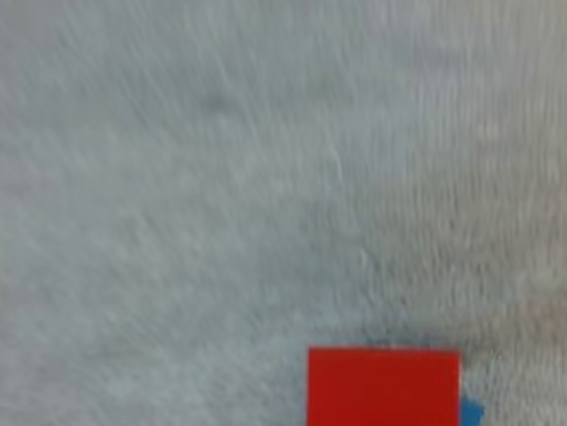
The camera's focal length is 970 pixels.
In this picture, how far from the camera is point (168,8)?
35.0 cm
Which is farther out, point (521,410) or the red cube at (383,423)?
point (521,410)
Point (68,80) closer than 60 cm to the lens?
yep
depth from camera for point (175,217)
33.8 cm
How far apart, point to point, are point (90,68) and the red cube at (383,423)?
17.5 cm
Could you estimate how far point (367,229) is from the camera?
33.0 cm
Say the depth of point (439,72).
33.6 cm
